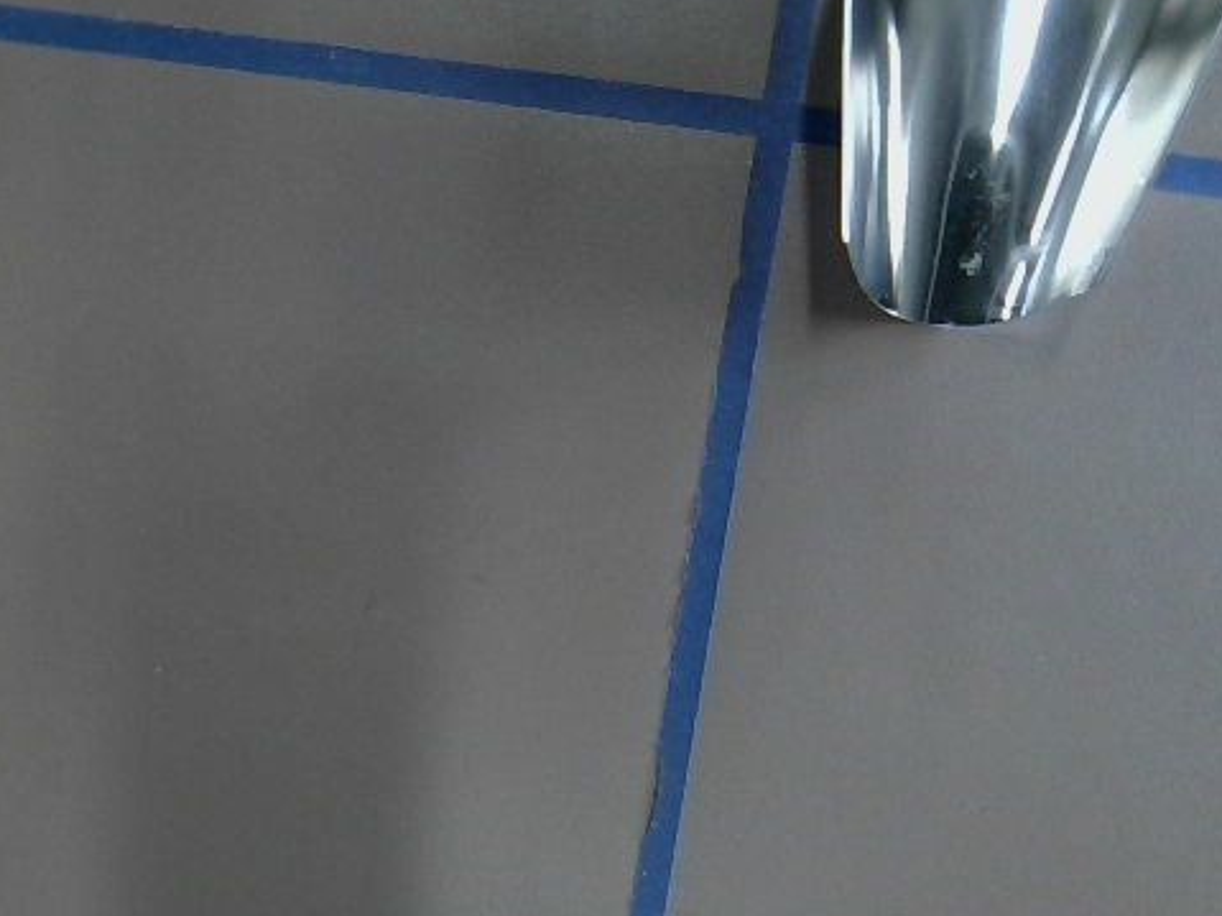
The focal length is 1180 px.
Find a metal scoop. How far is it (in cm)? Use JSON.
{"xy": [1006, 131], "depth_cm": 31.9}
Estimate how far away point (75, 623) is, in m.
0.359
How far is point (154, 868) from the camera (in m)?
0.363
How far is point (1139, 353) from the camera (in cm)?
33.9
